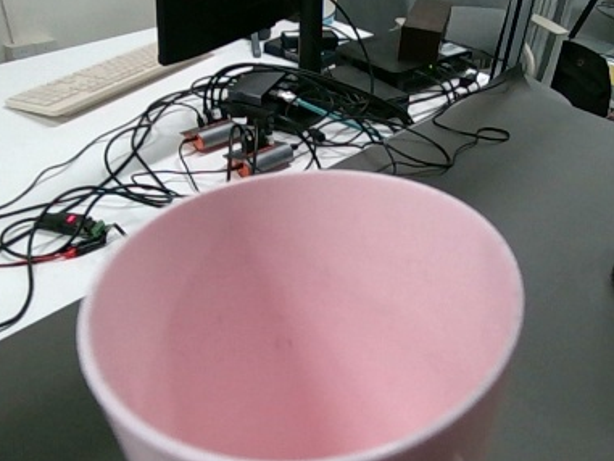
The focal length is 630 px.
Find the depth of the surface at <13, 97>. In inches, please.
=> Approximately 45.2 in
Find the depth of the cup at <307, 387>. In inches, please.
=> Approximately 6.1 in
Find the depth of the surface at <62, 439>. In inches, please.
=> Approximately 23.0 in
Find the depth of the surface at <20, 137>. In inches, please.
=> Approximately 41.5 in
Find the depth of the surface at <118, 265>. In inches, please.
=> Approximately 4.2 in
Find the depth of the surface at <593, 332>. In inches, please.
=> Approximately 28.2 in
